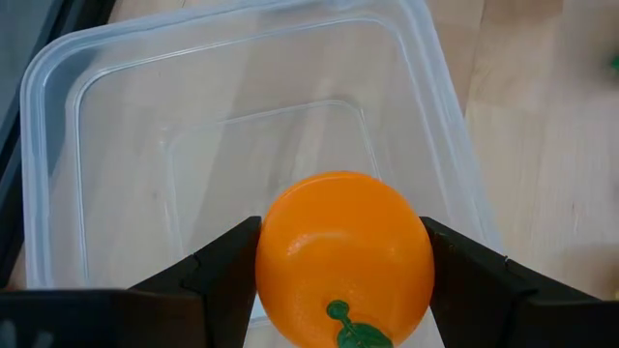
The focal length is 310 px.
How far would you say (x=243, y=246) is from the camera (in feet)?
0.264

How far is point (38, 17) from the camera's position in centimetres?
19.2

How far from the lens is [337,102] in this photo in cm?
19.3

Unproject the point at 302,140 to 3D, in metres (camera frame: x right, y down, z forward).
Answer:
(-0.006, -0.022, 0.189)

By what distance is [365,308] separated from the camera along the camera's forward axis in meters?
0.076

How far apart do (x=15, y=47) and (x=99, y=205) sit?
10.9 cm

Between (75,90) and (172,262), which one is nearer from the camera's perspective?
(75,90)

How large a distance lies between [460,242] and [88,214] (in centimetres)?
20.2

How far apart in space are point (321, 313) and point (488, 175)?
150mm

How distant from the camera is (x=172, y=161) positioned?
7.47 inches

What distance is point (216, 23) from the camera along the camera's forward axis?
0.432 feet

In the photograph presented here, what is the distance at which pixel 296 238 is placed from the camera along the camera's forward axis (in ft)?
0.264

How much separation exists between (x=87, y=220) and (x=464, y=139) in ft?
0.681

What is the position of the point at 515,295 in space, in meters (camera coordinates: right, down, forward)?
(0.038, 0.022, 0.058)

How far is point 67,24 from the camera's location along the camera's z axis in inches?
7.38

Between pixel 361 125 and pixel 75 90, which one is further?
pixel 361 125

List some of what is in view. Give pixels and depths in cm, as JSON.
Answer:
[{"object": "orange fruit", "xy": [344, 260], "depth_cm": 7.8}]

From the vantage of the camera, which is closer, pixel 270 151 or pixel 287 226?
pixel 287 226
